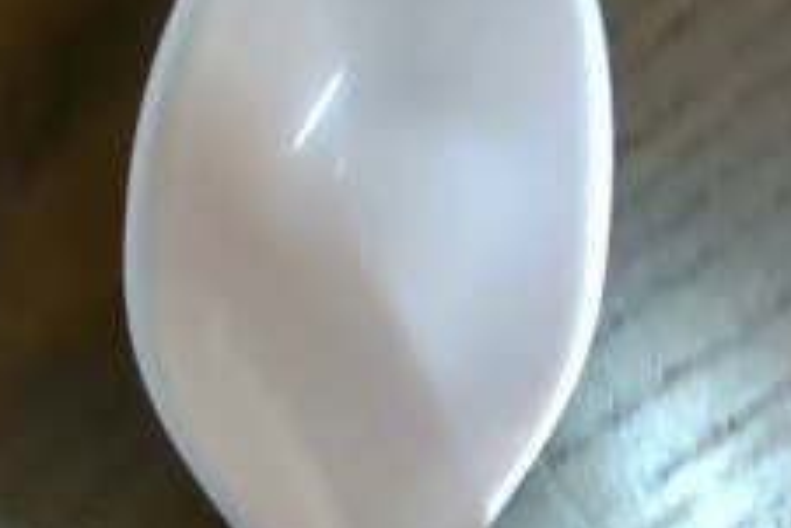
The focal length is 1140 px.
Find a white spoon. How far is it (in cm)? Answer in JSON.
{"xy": [372, 138], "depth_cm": 7.4}
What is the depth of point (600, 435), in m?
0.09
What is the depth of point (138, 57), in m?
0.08
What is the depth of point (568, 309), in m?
0.08
